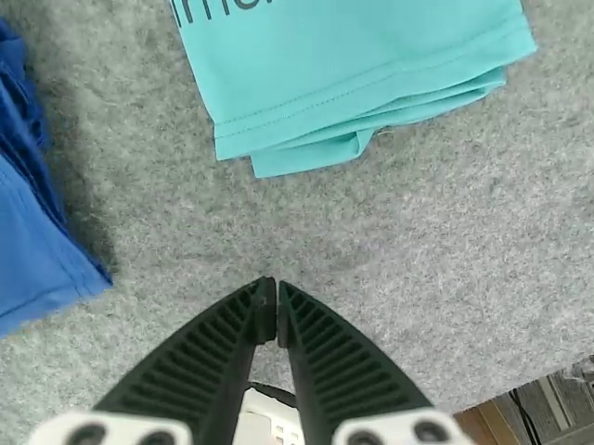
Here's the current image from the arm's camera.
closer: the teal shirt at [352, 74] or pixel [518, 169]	the teal shirt at [352, 74]
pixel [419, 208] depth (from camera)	23.7 centimetres
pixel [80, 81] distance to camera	21.4 centimetres
